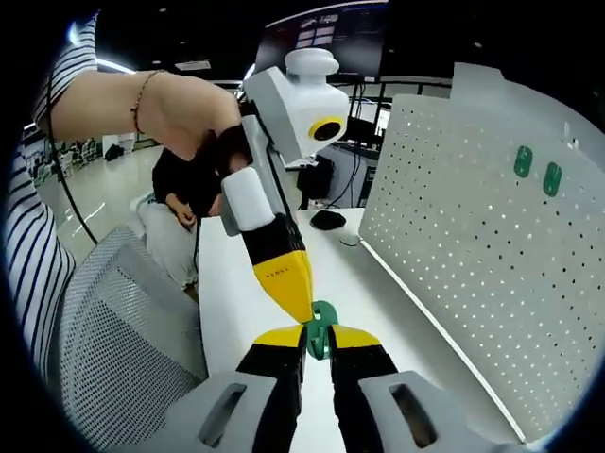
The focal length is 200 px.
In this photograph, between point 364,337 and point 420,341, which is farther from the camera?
point 420,341

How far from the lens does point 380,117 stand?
153.94 inches

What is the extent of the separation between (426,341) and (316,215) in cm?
41.7

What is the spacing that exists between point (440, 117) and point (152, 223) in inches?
37.16

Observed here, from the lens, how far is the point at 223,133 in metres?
0.105

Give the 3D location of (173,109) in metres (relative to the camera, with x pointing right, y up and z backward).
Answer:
(-0.104, 0.091, -0.099)

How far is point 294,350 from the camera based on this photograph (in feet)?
0.237

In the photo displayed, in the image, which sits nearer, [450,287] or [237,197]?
[237,197]

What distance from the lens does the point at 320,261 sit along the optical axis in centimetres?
41.6

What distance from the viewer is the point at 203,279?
311mm

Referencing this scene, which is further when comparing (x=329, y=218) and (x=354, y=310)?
(x=329, y=218)

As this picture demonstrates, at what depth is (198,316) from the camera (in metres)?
0.252

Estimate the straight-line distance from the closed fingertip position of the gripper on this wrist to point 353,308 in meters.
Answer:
0.213

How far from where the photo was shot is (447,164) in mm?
262

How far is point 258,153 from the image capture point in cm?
10.5

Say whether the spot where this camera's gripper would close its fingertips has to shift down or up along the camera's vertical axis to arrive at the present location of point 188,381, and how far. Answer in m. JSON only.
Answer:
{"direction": "down", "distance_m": 0.117}

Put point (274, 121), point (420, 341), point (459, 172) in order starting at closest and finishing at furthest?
point (274, 121) < point (459, 172) < point (420, 341)

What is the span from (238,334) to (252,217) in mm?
223

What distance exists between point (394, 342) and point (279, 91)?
1.134 feet

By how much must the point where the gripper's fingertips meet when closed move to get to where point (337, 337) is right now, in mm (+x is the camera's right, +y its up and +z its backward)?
(1, 1, 36)

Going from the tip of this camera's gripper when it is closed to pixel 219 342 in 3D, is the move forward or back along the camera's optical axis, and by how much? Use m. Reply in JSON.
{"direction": "forward", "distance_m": 0.096}

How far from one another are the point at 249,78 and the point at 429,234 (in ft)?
1.135

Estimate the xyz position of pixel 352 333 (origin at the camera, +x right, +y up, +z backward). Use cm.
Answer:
(2.0, -5.3, -9.3)

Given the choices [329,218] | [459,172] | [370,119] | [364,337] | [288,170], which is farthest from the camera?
[370,119]

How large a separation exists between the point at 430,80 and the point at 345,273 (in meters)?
4.075

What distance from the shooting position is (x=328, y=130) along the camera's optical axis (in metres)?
0.138

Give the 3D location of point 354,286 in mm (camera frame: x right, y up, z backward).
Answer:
(76, -104, -365)
